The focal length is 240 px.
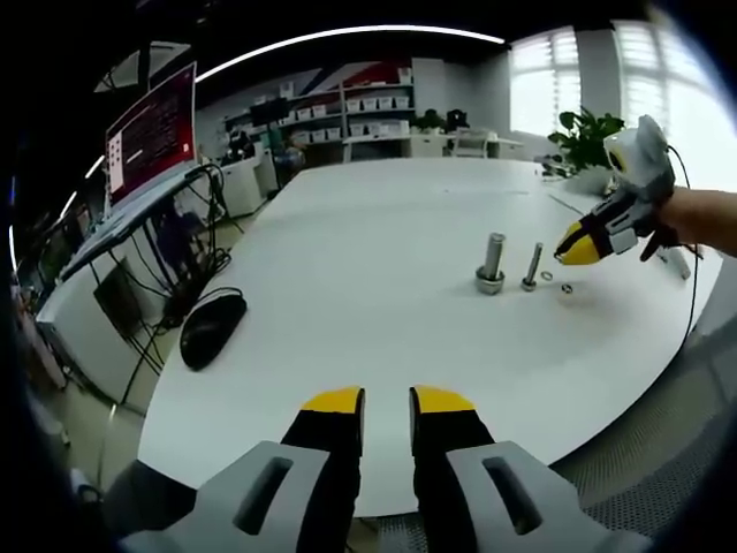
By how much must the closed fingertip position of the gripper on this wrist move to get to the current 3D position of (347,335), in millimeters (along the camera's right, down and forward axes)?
(-32, 4, 109)

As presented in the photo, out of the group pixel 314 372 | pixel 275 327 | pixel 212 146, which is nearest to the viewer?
pixel 314 372

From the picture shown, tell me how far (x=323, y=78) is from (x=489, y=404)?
588.8 cm

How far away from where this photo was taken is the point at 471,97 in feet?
12.846

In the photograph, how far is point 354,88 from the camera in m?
3.898

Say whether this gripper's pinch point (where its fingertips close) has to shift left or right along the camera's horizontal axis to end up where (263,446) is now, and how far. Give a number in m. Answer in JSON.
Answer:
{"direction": "left", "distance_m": 0.034}

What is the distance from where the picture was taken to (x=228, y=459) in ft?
0.414

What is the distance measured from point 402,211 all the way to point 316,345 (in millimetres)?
341

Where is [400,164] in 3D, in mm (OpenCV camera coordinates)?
(73, -476, 920)

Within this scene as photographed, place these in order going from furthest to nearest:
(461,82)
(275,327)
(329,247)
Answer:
(461,82)
(329,247)
(275,327)

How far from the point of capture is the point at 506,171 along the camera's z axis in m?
0.807

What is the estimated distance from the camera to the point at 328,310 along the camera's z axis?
0.264 m

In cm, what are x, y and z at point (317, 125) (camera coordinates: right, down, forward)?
(-137.7, -328.3, 427.2)

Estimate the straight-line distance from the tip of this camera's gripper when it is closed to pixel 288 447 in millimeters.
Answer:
71

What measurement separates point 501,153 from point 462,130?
1.968 feet

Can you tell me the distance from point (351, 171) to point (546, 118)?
11.581 ft

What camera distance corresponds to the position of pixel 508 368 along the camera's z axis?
0.183 meters

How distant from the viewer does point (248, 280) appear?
0.324 meters

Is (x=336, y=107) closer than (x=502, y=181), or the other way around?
(x=502, y=181)

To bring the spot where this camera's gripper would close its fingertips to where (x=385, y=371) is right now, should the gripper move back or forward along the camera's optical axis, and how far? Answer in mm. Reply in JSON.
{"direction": "forward", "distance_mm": 73}

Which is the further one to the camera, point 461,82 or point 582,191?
point 461,82

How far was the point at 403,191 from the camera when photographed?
1.934ft

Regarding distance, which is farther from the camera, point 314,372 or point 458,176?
point 458,176

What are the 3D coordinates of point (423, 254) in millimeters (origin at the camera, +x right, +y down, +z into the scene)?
(58, -37, 341)

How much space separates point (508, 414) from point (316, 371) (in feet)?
0.545

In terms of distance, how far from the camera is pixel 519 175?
2.502ft

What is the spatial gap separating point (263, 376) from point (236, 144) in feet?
16.169
